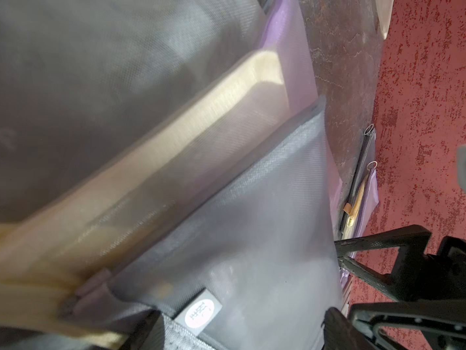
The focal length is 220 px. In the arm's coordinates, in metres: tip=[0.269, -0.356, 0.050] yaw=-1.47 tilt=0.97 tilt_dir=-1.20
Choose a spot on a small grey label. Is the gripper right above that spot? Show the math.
Small grey label: at (202, 309)
Spot straight below the gripper: (205, 297)
Gap right in the picture ≈ -0.002 m
Gap up in the picture ≈ -0.007 m
Picture right, in the arm's axes = (cos(yaw), sin(yaw)) = (cos(-1.47), sin(-1.47)) = (0.101, -0.995)
Picture up, in the arm's axes = (-sin(yaw), cos(yaw)) = (0.995, 0.101)
Move = gap right × picture right + gap up × picture up = -0.002 × (0.101, -0.995) + (-0.007) × (0.995, 0.101) = (-0.007, 0.001) m
Target = tip + move = (0.269, -0.356) + (-0.007, 0.001) = (0.262, -0.355) m
Distance to move = √((-0.007)² + 0.001²) = 0.007 m
Lined up (within 0.02 m)? 0.007 < 0.02, so yes
